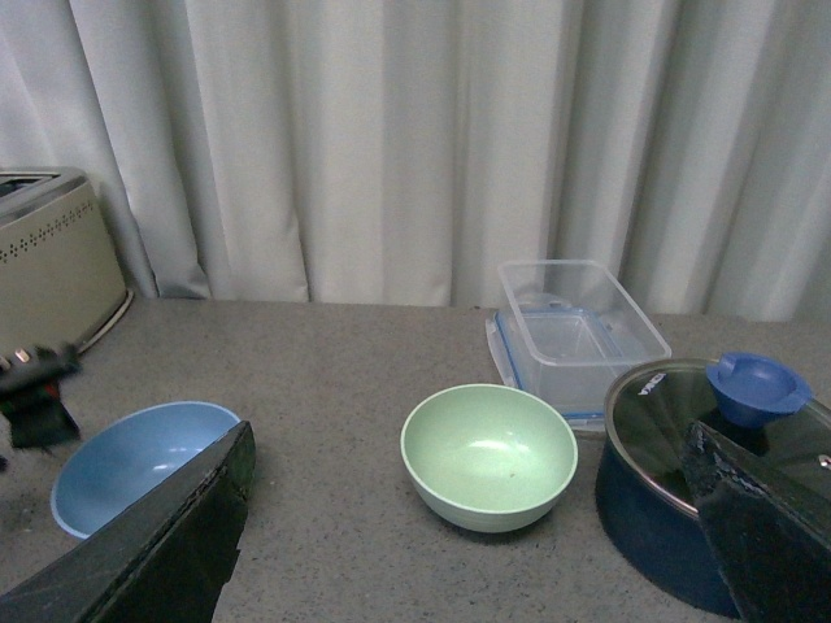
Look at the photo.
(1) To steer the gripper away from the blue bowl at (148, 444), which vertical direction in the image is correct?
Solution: Up.
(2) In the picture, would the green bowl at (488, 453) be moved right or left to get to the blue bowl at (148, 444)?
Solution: Left.
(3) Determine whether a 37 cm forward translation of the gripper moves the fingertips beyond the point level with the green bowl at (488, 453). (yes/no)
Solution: Yes.
